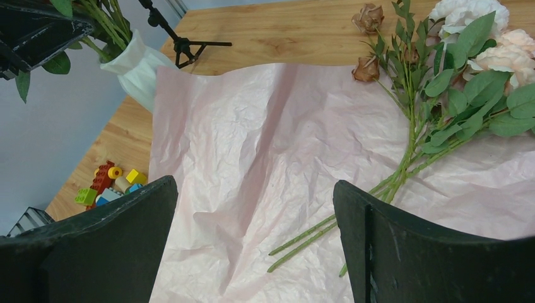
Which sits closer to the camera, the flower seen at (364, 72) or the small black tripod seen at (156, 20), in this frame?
the flower
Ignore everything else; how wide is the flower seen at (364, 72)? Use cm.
3.9cm
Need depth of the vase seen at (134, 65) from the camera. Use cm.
35.8cm
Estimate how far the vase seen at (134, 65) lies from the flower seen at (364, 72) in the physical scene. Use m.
0.342m
